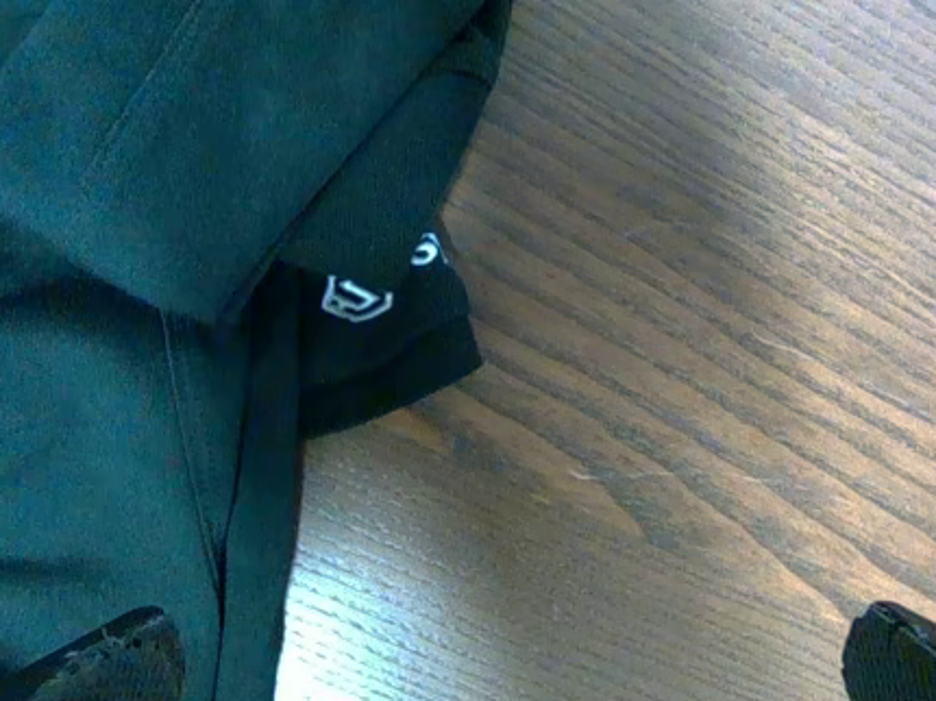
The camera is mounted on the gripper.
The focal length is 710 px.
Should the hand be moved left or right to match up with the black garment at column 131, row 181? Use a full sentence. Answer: To grasp the black garment at column 131, row 181, the jaws have to slide left.
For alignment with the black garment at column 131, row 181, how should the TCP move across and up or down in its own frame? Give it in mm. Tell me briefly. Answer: Move 81 millimetres to the left and 47 millimetres up.
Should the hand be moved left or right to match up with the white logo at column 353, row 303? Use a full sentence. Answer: To grasp the white logo at column 353, row 303, the jaws have to slide left.
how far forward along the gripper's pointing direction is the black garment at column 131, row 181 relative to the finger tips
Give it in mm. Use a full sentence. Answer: The gripper's remaining advance to be level with the black garment at column 131, row 181 is 82 millimetres.
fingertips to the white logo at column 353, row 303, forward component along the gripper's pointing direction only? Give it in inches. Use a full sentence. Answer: Depth-wise, along the approach, the white logo at column 353, row 303 lies in front of the fingers by 3.9 inches.
